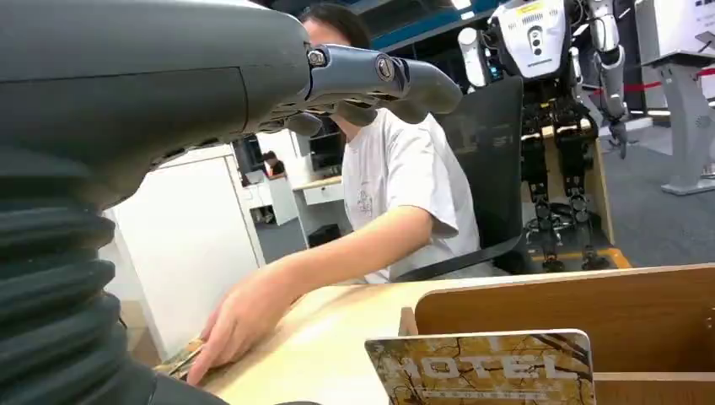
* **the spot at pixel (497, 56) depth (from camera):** 1726 mm
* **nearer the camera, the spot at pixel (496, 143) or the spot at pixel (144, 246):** The spot at pixel (144, 246)
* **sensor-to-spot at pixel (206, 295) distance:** 506 mm
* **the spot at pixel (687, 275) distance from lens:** 119 mm
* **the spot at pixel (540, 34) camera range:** 1584 mm
